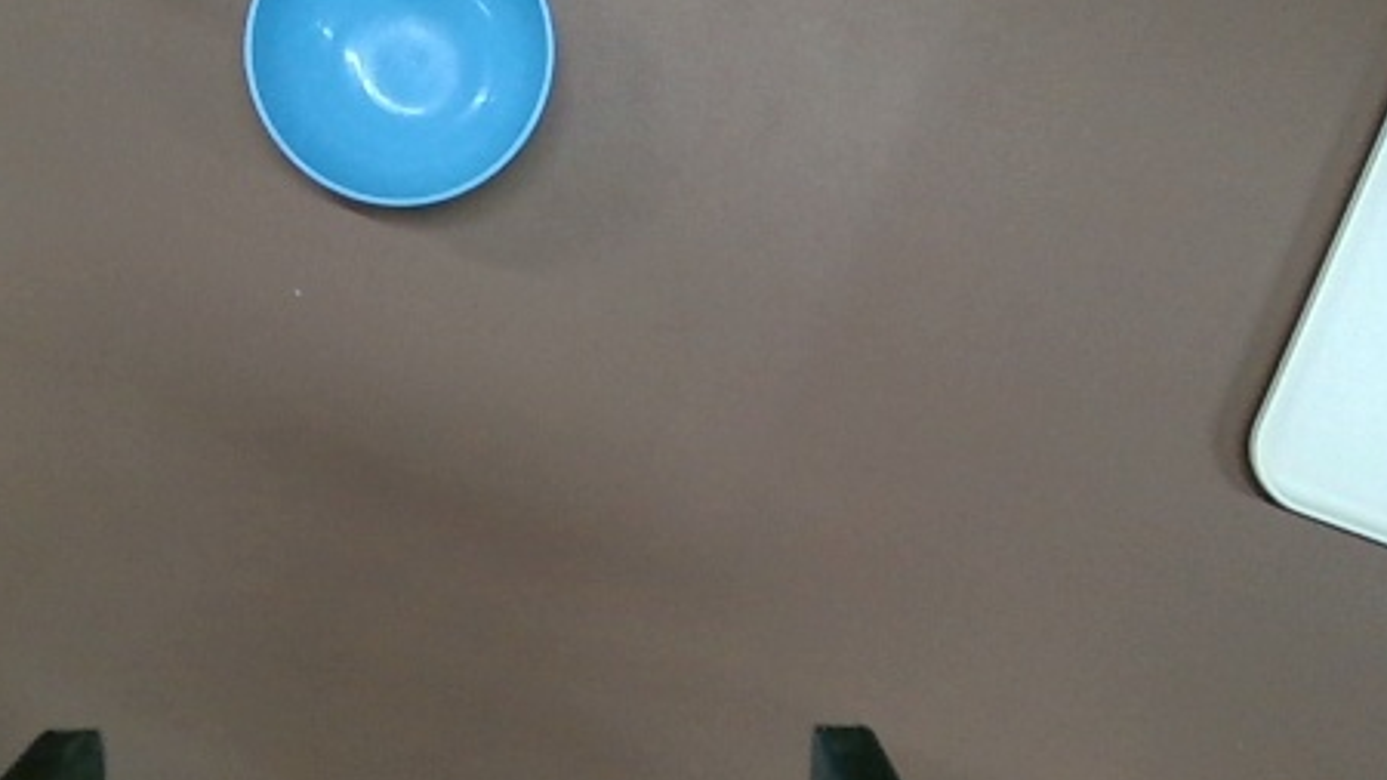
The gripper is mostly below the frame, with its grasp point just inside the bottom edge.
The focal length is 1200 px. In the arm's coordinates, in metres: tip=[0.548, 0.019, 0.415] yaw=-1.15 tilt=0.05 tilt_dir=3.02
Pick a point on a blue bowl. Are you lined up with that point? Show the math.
Blue bowl: pixel (399, 26)
Where the gripper would land: (540, 313)
Error right in the picture ≈ -0.063 m
Error up in the picture ≈ 0.137 m
Picture right, in the arm's axes = (cos(yaw), sin(yaw)) = (cos(-1.15), sin(-1.15)) = (0.408, -0.913)
Picture up, in the arm's axes = (-sin(yaw), cos(yaw)) = (0.913, 0.408)
Move = error right * picture right + error up * picture up = -0.063 * (0.408, -0.913) + 0.137 * (0.913, 0.408) = (0.099, 0.113) m
Goal = tip + move = (0.548, 0.019) + (0.099, 0.113) = (0.647, 0.132) m
Distance to move = sqrt(0.099^2 + 0.113^2) = 0.150 m
Lined up (within 0.02 m)? 0.150 >= 0.02, so no
